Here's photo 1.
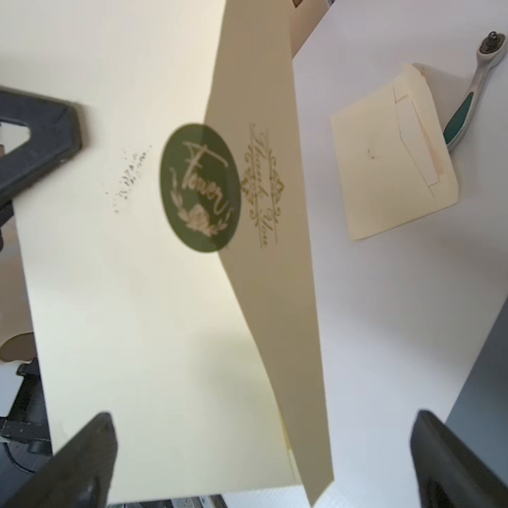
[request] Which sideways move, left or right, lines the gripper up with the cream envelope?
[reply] right
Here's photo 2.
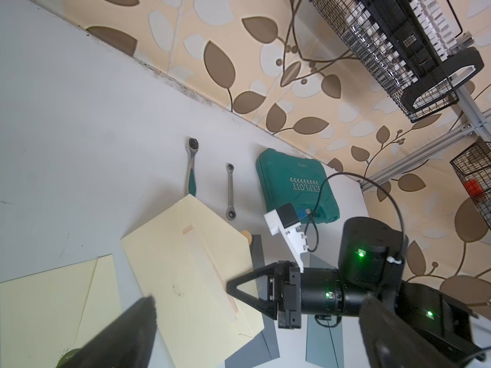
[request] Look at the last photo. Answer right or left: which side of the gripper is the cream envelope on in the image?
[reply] left
